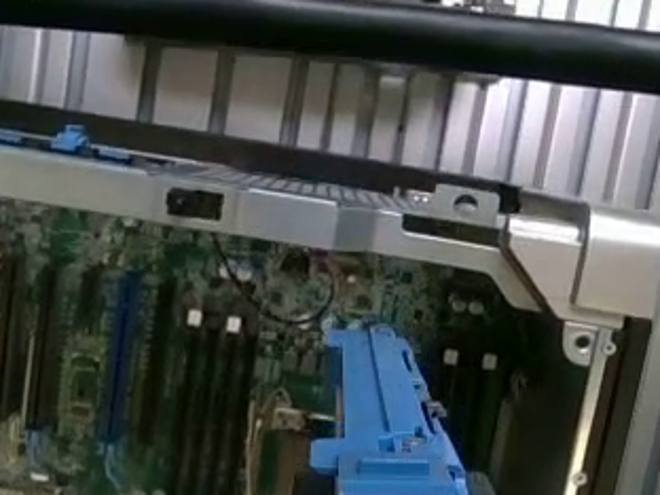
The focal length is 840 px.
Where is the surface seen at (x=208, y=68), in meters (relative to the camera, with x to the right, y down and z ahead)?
(-0.065, -0.096, 0.448)

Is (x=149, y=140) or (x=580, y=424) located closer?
(x=580, y=424)

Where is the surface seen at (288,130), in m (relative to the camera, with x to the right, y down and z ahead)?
(-0.022, -0.063, 0.452)

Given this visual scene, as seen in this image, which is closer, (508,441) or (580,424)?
(580,424)

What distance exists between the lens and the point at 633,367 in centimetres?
30.2

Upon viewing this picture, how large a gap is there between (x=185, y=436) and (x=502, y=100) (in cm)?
25.3

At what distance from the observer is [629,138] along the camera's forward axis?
0.456 m

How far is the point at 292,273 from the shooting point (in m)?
0.449

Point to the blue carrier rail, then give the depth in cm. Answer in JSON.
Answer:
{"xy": [394, 470], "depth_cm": 12.5}

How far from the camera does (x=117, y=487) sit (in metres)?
0.464

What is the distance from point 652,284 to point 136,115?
28.0cm

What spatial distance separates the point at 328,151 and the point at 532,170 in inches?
4.39

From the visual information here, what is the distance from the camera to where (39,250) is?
17.55 inches

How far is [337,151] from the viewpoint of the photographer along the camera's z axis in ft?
1.488

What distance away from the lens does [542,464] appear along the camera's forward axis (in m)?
0.352

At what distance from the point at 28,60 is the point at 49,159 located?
0.183 metres

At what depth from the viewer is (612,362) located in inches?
11.88
